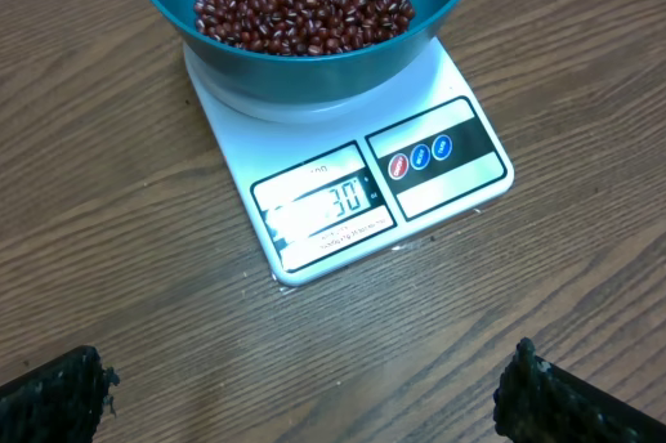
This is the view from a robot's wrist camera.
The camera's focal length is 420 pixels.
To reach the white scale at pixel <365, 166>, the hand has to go right.
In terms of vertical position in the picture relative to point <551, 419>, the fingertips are further up.
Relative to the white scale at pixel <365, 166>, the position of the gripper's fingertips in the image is lower.
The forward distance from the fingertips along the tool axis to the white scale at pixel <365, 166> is 16.0 cm.
